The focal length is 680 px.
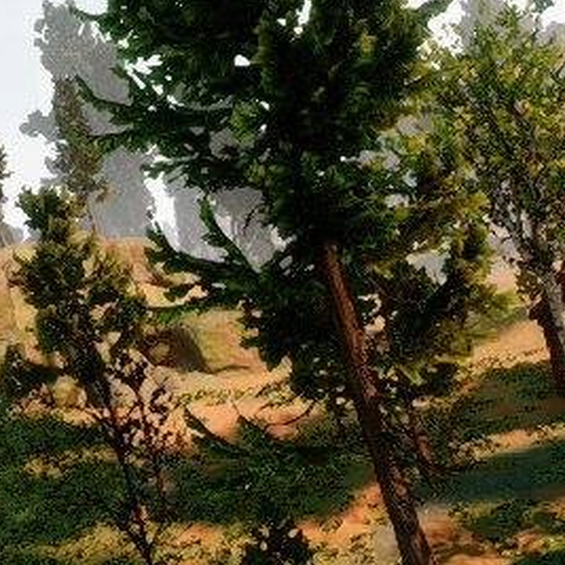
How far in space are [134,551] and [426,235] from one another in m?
14.3

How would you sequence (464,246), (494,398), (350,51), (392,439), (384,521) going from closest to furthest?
1. (350,51)
2. (392,439)
3. (464,246)
4. (384,521)
5. (494,398)

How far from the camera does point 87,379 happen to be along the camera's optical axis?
96.1ft

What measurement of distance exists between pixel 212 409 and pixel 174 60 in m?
25.0

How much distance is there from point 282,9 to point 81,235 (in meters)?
45.5

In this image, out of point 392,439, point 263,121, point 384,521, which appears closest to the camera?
point 263,121

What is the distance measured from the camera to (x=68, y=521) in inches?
908

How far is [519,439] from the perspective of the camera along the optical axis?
883 inches

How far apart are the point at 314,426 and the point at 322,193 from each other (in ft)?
74.5

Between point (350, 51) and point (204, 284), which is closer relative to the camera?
point (350, 51)

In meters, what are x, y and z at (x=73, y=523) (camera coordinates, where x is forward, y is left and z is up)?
(22.92, 7.26, -8.36)

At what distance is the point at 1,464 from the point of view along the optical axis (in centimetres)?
2731

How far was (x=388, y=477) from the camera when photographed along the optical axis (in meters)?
13.4

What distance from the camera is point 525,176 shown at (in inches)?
827

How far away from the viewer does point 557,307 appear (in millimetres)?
22690

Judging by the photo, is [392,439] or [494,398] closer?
[392,439]

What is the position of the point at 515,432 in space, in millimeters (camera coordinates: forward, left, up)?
(23257, -7882, -5170)

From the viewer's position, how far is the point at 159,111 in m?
13.2

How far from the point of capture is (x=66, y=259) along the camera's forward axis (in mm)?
27035

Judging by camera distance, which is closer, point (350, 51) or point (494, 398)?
point (350, 51)

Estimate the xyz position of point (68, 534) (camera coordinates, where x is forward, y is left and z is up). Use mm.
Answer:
(22220, 7185, -8462)

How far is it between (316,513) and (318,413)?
498 inches

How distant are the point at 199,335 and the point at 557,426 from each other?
80.6ft
